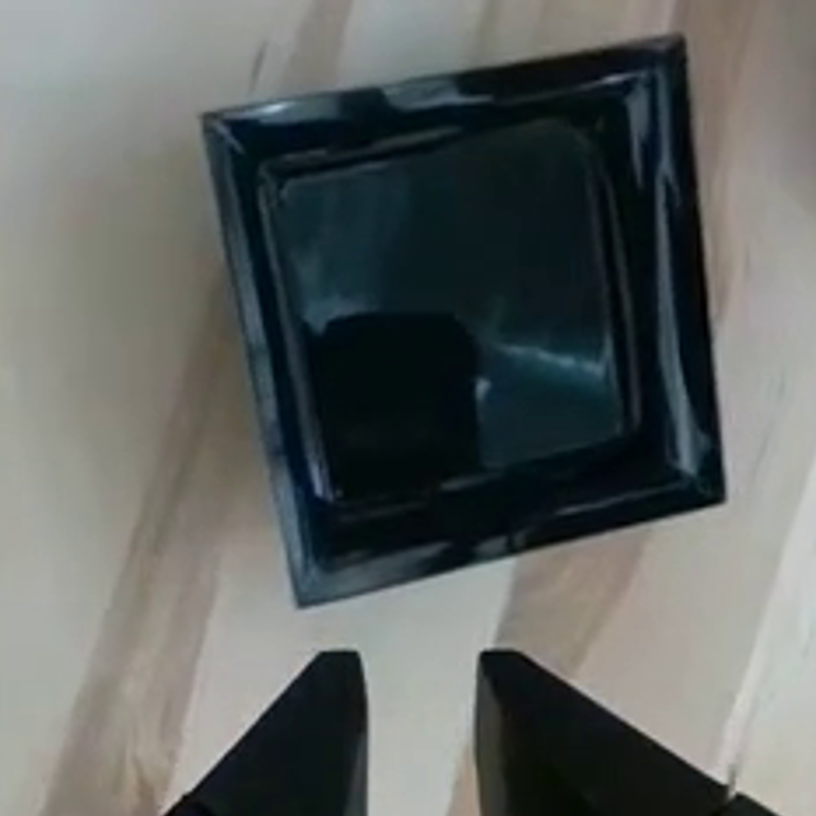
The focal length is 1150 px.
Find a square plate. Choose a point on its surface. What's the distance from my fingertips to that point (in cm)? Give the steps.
Where the fingertips would meet: at (449, 712), depth ≈ 10.9 cm
Square plate: at (471, 313), depth ≈ 14.7 cm
Ahead = object depth - fingertip depth = 14.7 - 10.9 = 3.8 cm
Right of the fingertips ≈ 0.6 cm
Down from the fingertips ≈ -4.5 cm
Total distance = √(ahead² + right² + down²) = √(3.8² + 0.6² + (-4.5)²) = 5.9 cm
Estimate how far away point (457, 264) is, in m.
0.146
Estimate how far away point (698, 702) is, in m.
0.182
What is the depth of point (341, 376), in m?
0.144
